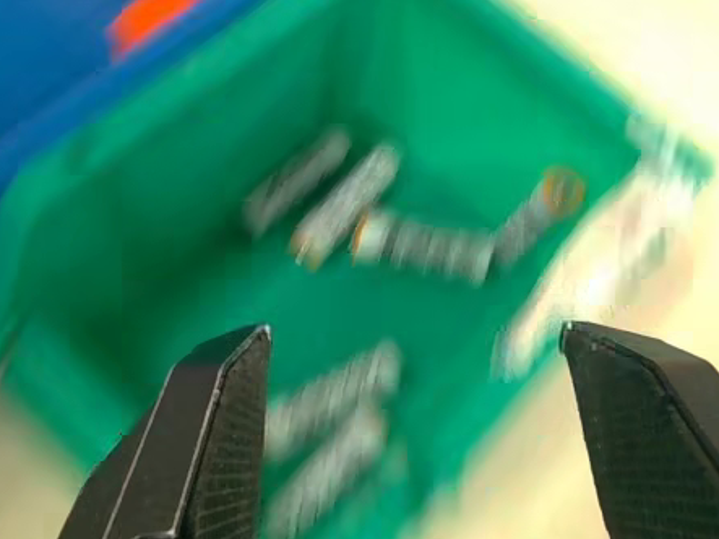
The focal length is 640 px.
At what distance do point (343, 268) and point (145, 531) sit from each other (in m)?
0.183

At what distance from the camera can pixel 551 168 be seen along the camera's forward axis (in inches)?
8.72

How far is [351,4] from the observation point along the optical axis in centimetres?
20.7

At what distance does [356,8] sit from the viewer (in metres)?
0.212

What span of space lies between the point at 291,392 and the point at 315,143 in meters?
0.099

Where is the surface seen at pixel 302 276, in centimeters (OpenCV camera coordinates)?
(-2.1, 0.3, 23.3)

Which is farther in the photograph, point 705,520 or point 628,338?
point 628,338

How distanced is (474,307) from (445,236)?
2.9 cm

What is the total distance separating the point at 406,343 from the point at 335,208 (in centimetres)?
5.6

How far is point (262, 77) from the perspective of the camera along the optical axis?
194mm

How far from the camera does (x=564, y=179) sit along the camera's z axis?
0.221 meters

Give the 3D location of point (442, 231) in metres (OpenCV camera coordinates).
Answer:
(0.031, -0.014, 0.246)

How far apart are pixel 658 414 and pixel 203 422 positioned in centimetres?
5.1

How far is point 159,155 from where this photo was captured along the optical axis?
0.174 m

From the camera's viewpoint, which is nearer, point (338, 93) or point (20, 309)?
point (20, 309)

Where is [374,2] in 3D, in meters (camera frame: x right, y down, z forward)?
(0.005, -0.089, 0.218)

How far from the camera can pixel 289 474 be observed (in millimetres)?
199

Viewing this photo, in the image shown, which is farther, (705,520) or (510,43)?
(510,43)

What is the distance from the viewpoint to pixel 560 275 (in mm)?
175

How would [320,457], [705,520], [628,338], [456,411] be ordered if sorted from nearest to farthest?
[705,520] < [628,338] < [456,411] < [320,457]

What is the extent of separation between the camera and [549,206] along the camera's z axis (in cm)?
23.1

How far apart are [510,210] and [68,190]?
15.5cm

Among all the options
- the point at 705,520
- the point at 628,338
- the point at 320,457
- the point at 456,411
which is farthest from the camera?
the point at 320,457
